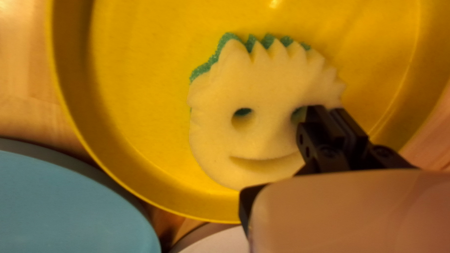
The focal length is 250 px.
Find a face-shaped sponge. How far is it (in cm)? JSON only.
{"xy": [252, 87], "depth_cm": 14.0}
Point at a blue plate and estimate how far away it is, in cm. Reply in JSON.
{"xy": [69, 212], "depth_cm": 21.8}
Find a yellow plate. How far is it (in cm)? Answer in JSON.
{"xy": [130, 45], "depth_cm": 14.9}
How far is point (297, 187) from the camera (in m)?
0.075
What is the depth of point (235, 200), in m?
0.228
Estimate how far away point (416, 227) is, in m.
0.062
